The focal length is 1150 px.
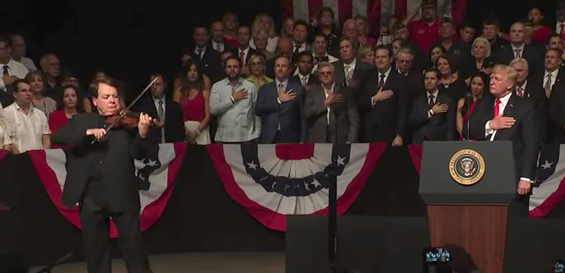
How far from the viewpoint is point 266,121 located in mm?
13211

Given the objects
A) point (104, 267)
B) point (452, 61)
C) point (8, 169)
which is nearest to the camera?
point (104, 267)

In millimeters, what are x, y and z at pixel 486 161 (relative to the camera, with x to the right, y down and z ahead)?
(1643, 199, 9281)

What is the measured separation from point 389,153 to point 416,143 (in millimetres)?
535

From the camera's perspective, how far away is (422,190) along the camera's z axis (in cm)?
924

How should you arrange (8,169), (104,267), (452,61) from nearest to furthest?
(104,267) → (8,169) → (452,61)

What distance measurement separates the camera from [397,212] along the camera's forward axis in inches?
500

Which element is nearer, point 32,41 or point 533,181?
point 533,181

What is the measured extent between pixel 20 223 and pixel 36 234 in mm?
344

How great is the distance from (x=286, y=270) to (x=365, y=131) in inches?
137

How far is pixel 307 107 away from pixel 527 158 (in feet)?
11.3

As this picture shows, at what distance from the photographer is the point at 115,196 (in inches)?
364

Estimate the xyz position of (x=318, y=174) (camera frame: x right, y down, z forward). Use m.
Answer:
(0.40, 0.42, 12.69)

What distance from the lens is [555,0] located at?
15742mm

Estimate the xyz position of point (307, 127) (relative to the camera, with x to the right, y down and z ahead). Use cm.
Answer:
(28, -10, 1312)

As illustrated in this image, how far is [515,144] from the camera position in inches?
404

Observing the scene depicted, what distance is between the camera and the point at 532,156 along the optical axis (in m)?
10.2

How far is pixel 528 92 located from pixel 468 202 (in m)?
4.07

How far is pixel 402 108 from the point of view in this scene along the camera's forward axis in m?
13.1

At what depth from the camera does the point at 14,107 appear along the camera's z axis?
12.2 m

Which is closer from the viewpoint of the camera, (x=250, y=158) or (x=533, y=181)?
(x=533, y=181)

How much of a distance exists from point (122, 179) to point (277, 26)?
7350mm

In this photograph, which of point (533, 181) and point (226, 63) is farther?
point (226, 63)
